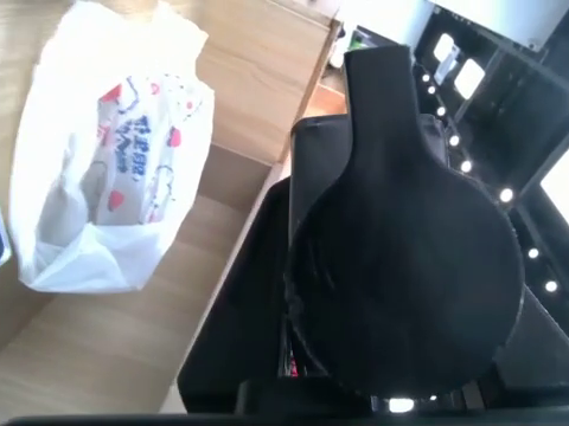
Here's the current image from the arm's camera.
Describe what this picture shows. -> A white plastic bag holding a white pack with red hearts and blue lettering sits on a wood-look surface, beside a large black rounded part, with bright lights in the background.
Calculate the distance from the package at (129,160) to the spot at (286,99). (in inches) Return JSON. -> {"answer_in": 14.7}
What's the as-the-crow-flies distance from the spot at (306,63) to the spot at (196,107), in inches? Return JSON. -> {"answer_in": 14.1}
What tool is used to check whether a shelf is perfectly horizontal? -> A spirit level
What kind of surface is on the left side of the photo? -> A light brown, wood-look surface
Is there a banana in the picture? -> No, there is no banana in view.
